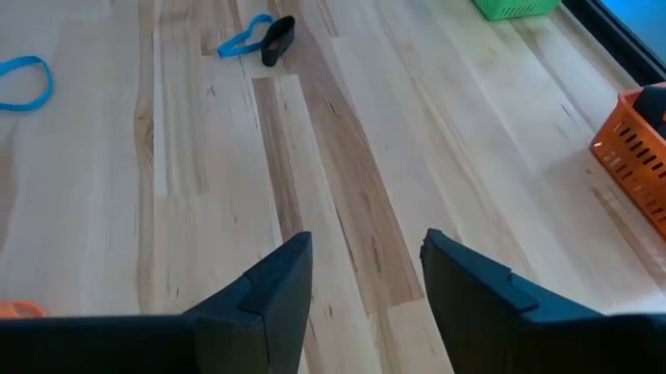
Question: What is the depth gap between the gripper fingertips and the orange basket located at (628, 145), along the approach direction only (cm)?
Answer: approximately 17.3 centimeters

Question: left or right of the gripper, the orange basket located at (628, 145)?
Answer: right

